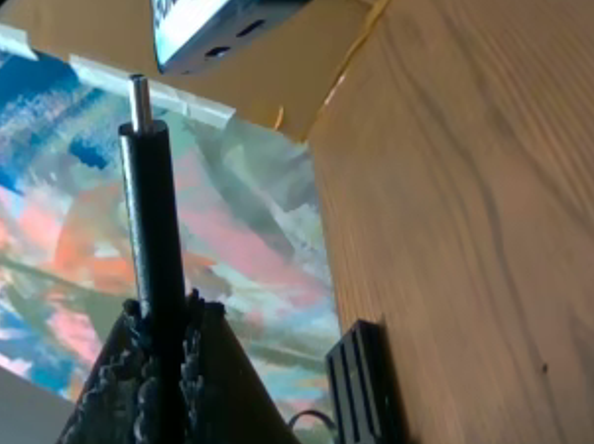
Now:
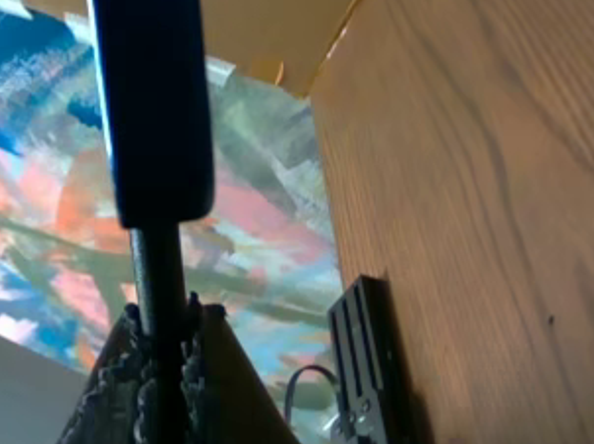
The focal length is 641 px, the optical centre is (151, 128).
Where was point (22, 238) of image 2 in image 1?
[20, 277]
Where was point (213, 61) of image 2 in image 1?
[213, 105]
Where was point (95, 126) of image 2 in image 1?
[96, 166]
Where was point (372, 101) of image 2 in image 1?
[370, 147]
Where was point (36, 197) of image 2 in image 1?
[35, 235]
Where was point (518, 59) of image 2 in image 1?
[510, 112]
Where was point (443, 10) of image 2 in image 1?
[438, 62]
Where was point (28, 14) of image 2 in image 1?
[34, 56]
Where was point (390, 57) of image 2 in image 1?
[387, 106]
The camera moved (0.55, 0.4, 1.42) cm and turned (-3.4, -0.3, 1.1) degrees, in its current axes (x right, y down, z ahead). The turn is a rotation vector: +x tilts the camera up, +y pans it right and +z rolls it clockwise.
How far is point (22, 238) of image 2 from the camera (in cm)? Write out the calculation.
Match in image 1: (20, 277)
Lens distortion: small
Corrected for the turn = (20, 277) rotated by (3.4, 0.3, -1.1) degrees = (28, 240)
Disparity in x = 28 - 22 = 6 px, too small to triangulate
Depth ≈ 112.8 cm
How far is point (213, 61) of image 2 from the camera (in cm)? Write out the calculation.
Match in image 1: (213, 105)
Lens distortion: small
Corrected for the turn = (213, 105) rotated by (3.4, 0.3, -1.1) degrees = (216, 66)
Disparity in y = 66 - 61 = 5 px, too small to triangulate
Depth ≈ 85.4 cm
